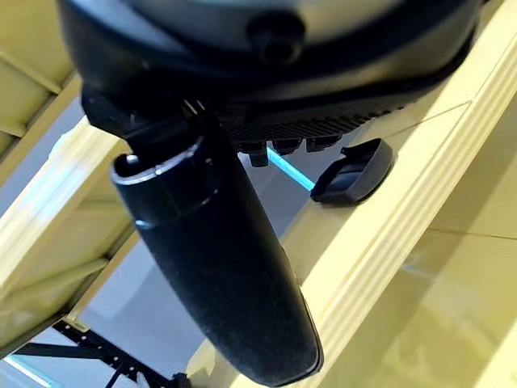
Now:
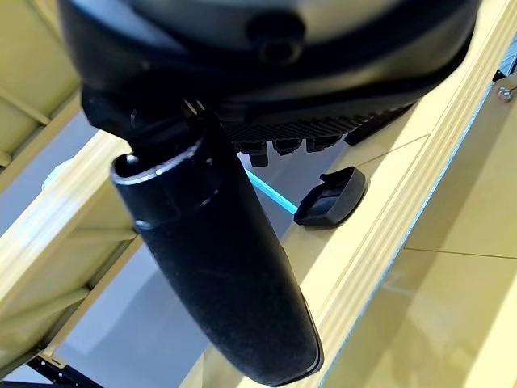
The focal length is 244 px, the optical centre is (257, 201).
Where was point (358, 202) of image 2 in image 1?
[383, 178]
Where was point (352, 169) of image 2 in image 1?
[378, 141]
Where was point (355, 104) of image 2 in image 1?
on the gripper
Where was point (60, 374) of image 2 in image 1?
[83, 337]
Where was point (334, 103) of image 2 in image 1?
on the gripper
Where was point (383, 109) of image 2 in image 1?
on the gripper
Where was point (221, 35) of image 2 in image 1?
on the gripper
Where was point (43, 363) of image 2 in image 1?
[67, 327]
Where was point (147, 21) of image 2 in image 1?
on the gripper
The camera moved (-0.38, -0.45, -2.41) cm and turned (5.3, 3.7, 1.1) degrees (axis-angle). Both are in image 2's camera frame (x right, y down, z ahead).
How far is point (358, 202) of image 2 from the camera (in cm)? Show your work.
Match in image 1: (383, 178)
Lens distortion: small
With the camera's turn undone = (383, 178) rotated by (-5.3, -3.7, -1.1) degrees = (363, 199)
Shift in x = 363 - 358 = 5 px, too small to triangulate
Depth by eye ≈ 48.0 cm
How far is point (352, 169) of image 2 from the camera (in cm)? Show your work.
Match in image 1: (378, 141)
Lens distortion: small
With the camera's turn undone = (378, 141) rotated by (-5.3, -3.7, -1.1) degrees = (356, 164)
Shift in y = 164 - 169 = -5 px, too small to triangulate
Depth by eye ≈ 51.0 cm
